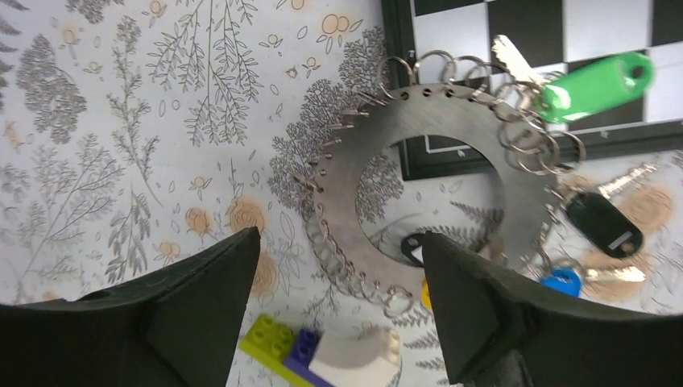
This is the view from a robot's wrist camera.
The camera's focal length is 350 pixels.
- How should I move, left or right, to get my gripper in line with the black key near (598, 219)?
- right
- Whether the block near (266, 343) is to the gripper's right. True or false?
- false
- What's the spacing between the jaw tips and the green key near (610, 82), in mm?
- around 148 mm
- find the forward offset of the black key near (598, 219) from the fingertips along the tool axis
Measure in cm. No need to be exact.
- around 4 cm
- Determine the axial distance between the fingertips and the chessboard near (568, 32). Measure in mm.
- around 89 mm
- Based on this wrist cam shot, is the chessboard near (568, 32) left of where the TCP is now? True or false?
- false
